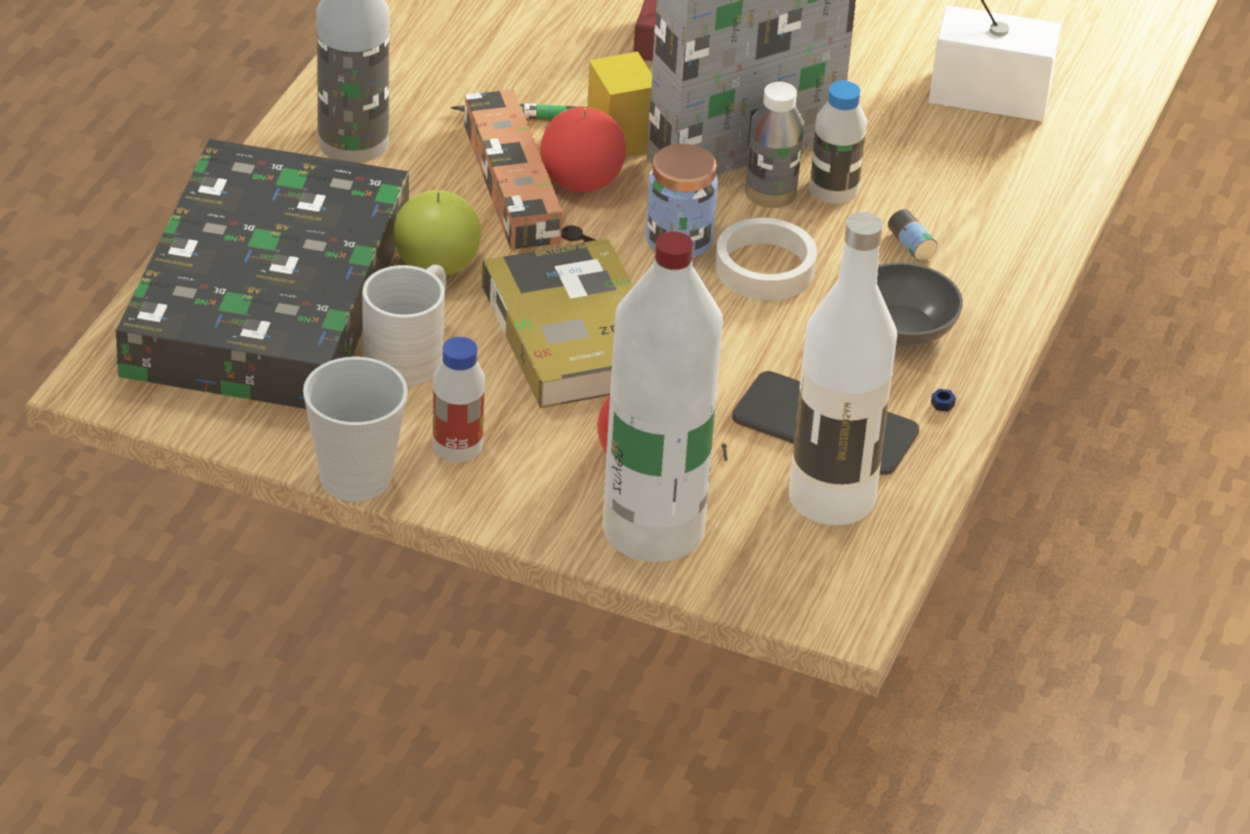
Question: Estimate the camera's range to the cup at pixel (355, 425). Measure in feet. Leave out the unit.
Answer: 9.8

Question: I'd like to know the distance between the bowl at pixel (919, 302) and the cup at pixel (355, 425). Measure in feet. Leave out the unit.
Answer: 2.0

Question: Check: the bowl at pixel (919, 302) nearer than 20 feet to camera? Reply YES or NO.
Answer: YES.

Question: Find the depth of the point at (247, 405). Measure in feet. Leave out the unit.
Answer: 10.4

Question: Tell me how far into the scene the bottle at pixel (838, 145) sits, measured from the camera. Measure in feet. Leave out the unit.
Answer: 11.1

